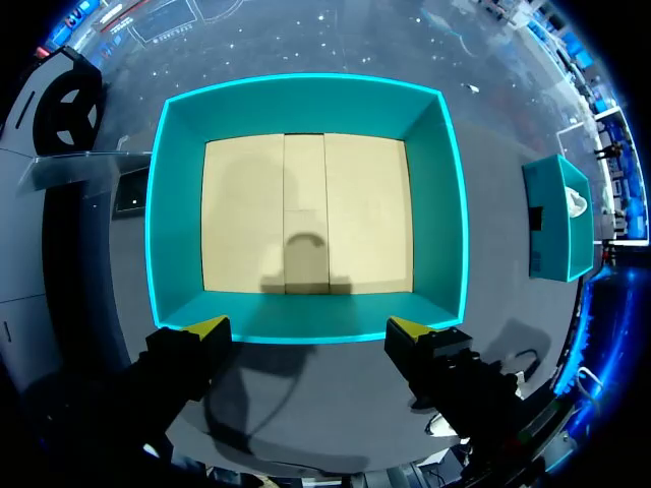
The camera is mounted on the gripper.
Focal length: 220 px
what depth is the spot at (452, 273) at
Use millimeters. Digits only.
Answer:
229
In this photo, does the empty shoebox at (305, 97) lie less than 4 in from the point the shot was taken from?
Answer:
No
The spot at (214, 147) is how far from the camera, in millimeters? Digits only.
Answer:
323
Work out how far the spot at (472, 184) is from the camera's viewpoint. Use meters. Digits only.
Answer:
0.345
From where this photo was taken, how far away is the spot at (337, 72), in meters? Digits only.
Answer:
0.333
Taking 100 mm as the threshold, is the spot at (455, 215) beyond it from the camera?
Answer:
Yes
